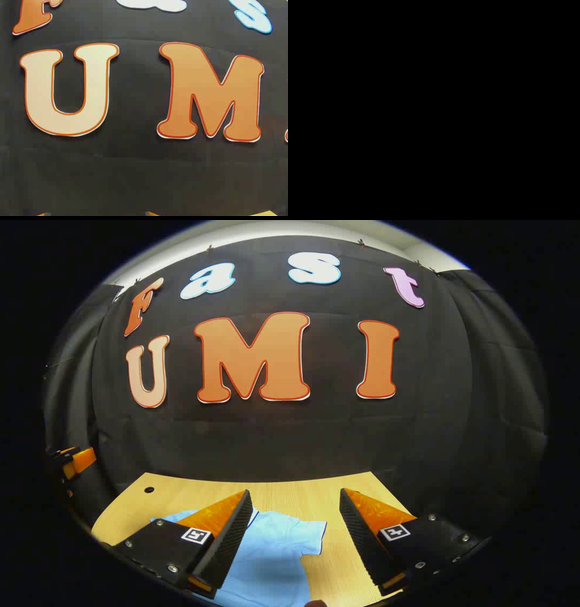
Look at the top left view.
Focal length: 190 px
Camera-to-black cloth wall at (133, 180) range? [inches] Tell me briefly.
Roughly 19in from the viewpoint.
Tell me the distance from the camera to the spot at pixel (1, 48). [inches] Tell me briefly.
Roughly 17in from the viewpoint.
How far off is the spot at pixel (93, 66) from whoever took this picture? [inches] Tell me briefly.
About 18in.
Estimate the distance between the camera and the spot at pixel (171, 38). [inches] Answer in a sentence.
The camera is 19in from the spot at pixel (171, 38).
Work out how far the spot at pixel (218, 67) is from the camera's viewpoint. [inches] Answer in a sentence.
The depth is 19in.
